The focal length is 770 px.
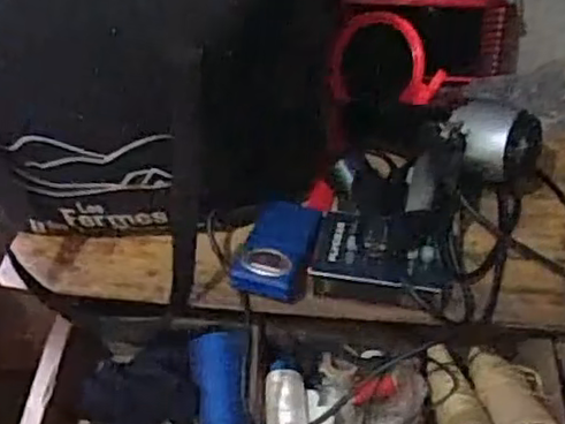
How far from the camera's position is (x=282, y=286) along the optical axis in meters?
0.73

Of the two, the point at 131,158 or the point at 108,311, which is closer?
the point at 131,158

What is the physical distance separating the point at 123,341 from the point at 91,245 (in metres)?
0.11

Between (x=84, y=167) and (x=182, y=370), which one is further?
(x=182, y=370)

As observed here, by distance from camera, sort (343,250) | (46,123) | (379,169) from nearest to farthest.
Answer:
(46,123)
(343,250)
(379,169)

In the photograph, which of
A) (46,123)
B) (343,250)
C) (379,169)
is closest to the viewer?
(46,123)

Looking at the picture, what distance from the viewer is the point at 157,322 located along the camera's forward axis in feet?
2.73

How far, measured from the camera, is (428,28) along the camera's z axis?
37.28 inches

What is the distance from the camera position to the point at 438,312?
725mm

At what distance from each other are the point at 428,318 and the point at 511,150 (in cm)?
19.7

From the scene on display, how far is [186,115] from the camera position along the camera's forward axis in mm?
687

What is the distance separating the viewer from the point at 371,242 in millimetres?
748

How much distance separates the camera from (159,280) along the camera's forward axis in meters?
0.79

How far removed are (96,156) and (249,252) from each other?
6.80 inches

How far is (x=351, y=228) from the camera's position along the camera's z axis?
766 millimetres

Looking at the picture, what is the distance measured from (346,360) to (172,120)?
1.106 feet

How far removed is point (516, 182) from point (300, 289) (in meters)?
0.28

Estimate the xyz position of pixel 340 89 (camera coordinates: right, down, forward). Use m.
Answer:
(0.069, -0.147, 0.941)

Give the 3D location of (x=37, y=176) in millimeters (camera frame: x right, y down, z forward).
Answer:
(-230, -32, 727)

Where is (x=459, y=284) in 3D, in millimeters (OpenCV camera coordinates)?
(170, 69, 739)

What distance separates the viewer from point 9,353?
1.28 metres

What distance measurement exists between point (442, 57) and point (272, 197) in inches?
12.45
